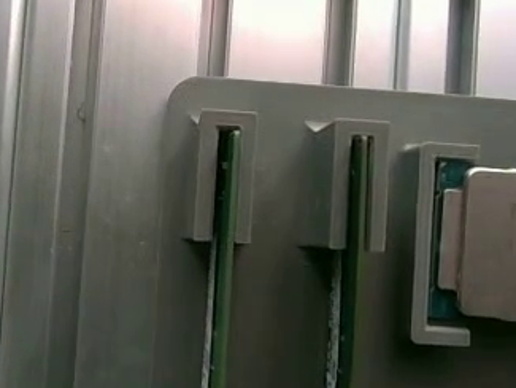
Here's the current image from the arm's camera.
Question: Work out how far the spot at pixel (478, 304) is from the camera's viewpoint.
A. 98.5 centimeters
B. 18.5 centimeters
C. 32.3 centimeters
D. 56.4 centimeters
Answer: B

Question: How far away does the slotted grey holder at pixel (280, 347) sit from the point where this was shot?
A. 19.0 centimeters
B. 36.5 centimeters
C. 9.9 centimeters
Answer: A

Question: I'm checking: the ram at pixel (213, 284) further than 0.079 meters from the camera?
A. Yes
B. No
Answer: A

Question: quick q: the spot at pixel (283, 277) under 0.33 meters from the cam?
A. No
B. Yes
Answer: B

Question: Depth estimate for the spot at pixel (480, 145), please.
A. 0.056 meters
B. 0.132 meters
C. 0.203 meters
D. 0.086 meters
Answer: C

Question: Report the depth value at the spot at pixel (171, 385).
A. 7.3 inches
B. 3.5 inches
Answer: A

